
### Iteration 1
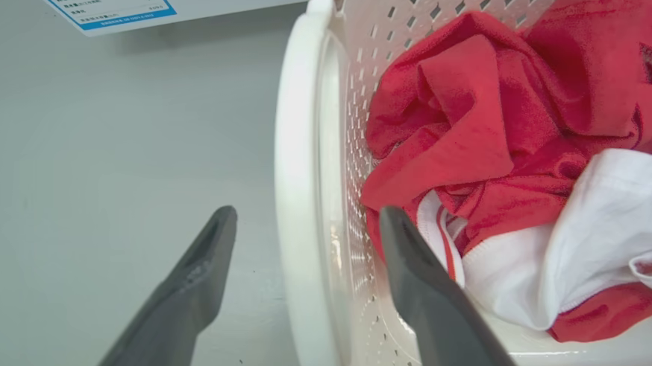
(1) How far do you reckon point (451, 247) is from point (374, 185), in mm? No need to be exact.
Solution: 49
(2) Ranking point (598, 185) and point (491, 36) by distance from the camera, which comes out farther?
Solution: point (491, 36)
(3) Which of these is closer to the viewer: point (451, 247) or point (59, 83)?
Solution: point (451, 247)
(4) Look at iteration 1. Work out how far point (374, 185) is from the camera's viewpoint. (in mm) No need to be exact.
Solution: 193
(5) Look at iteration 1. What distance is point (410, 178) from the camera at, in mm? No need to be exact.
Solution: 177

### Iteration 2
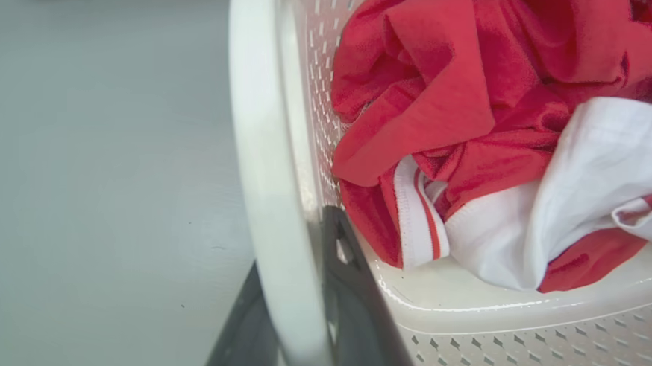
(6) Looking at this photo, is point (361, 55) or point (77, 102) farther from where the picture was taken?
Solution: point (77, 102)
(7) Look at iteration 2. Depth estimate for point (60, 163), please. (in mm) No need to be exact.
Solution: 236

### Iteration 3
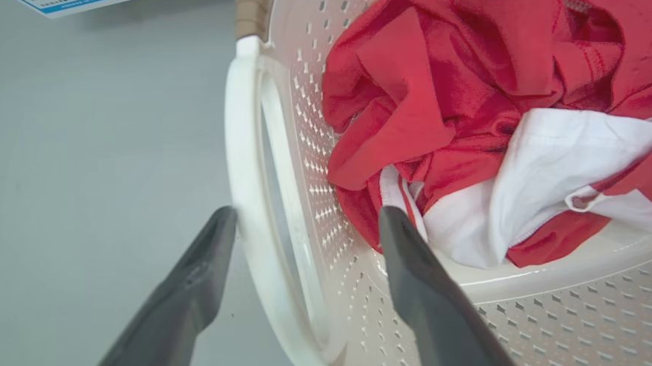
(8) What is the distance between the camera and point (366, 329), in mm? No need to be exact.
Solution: 187
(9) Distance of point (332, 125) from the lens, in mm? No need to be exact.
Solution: 231
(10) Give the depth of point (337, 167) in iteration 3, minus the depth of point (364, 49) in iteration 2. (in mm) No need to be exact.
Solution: 38
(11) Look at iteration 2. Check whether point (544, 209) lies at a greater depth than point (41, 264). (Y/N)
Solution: N
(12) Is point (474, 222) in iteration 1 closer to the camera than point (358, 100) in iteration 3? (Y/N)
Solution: Y
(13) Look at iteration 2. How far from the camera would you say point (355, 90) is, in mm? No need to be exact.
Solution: 191
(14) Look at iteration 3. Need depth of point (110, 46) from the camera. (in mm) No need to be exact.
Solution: 283
